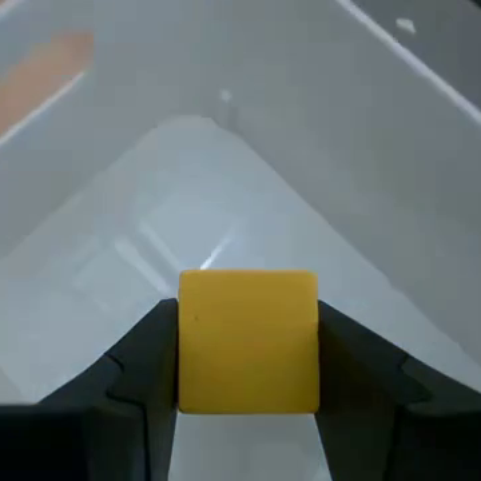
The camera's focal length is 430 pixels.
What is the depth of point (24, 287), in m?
0.157
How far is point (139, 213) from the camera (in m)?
0.163
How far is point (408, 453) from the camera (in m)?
0.059
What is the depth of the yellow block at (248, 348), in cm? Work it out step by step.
Actual size ≈ 2.9 cm
Edge pixels: (248, 270), (248, 412)
Size in the image = 412 - 270 = 142 px
Distance = focal length × actual size / size in the image = 430 × 2.9 / 142 = 8.8 cm
